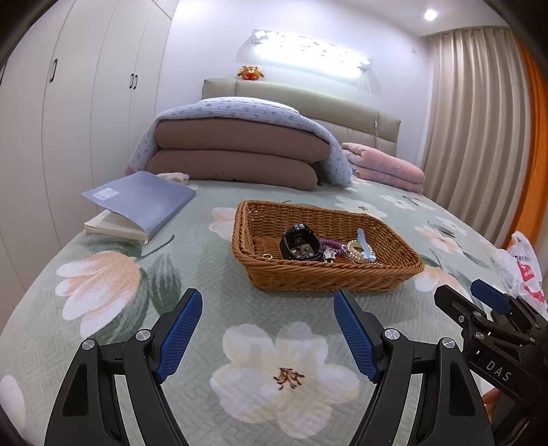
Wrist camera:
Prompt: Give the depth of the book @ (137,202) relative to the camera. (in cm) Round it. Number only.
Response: 36

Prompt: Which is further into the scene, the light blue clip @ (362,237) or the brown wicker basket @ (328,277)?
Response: light blue clip

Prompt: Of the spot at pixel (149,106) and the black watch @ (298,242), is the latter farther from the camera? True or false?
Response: False.

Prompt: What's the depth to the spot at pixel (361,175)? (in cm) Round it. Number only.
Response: 127

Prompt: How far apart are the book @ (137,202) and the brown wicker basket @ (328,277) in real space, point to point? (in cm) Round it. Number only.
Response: 37

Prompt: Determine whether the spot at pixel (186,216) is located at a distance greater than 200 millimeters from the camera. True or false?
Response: True.

